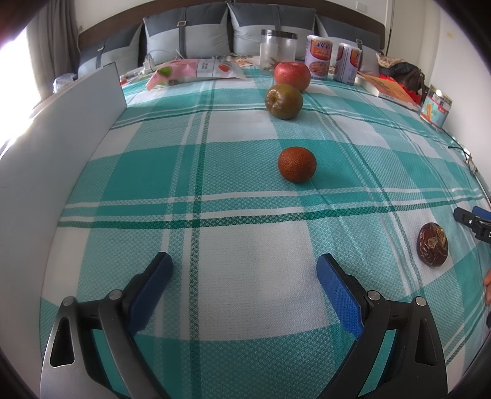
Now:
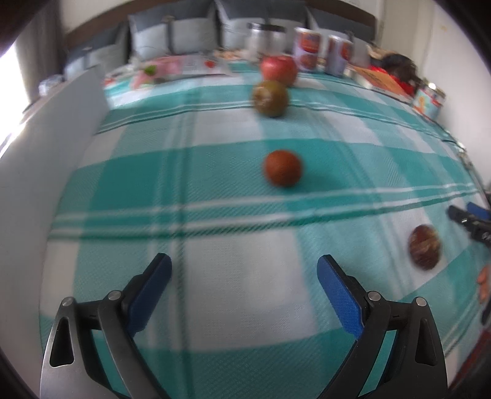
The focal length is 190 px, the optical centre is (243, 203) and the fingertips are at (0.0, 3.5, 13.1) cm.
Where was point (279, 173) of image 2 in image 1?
[292, 169]
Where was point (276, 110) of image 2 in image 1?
[289, 113]
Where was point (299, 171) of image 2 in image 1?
[311, 167]
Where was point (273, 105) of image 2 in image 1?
[286, 107]
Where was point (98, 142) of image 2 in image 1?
[113, 137]
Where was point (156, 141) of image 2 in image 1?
[171, 137]
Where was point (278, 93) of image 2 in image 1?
[291, 95]
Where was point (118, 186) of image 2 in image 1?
[132, 177]
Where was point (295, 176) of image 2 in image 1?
[308, 173]
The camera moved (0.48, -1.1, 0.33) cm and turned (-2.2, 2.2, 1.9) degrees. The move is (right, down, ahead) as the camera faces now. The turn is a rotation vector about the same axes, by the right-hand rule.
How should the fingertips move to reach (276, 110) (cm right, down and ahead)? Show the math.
Same point in image 1: (289, 113)
Lens distortion: too large to triangulate
Depth ≈ 19.6 cm
Right of the camera ≈ 3.8 cm
Down from the camera ≈ -10.5 cm
From the fingertips = (right, down, depth) - fingertips = (3.8, -10.5, 19.6) - (0.0, 3.5, 13.1) = (3.8, -14.0, 6.5) cm
If I closed now, would that point be between the fingertips? no
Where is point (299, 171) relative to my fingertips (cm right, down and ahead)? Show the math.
Same point in image 1: (311, 167)
Lens distortion: too large to triangulate
Depth ≈ 13.6 cm
Right of the camera ≈ 4.2 cm
Down from the camera ≈ -2.4 cm
From the fingertips = (right, down, depth) - fingertips = (4.2, -2.4, 13.6) - (0.0, 3.5, 13.1) = (4.2, -5.9, 0.5) cm
If I closed now, would that point be between the fingertips? no
